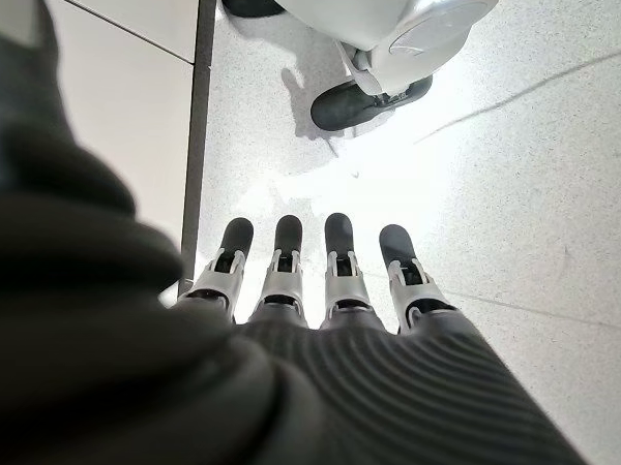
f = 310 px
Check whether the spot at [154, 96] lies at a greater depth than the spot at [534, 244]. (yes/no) no
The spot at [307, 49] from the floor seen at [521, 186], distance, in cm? 37.7
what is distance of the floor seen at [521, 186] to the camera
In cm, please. 48.2
